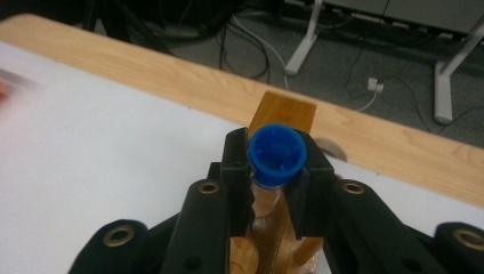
The camera is separated from the wooden rack by 6.1 inches.
A grasp on the blue cap requires a jaw opening of about 0.7 inches.
From the viewpoint of this photo, the blue cap is 3.4 inches away.
The image puts the test tube at a depth of 3.4 inches.
